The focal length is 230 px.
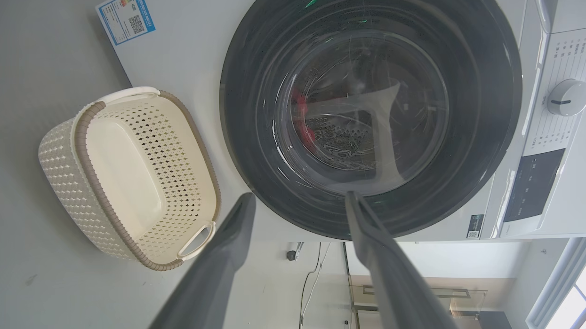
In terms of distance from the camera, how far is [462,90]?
0.34m

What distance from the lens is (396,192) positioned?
44.1cm

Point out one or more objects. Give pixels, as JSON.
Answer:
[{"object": "round white dial", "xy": [568, 97]}, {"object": "dark display panel", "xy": [531, 181]}]

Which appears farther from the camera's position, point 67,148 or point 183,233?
point 183,233

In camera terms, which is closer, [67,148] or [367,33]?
[67,148]

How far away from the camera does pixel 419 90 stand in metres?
0.37

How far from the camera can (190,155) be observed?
18.41 inches

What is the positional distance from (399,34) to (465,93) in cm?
13.3

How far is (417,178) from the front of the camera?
1.376ft

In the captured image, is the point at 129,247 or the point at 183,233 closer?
the point at 129,247

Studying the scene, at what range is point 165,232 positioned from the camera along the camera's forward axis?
1.444 ft

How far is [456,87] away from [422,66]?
6.0 centimetres

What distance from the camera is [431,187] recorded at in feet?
1.32

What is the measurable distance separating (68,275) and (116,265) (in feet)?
0.30

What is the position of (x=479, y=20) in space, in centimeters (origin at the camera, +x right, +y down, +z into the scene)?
(24.0, -18.6, 28.2)

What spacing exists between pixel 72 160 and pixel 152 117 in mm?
192

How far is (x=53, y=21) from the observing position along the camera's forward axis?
1.097ft

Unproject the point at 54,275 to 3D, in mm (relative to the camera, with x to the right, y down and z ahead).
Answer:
(-378, 176, 340)
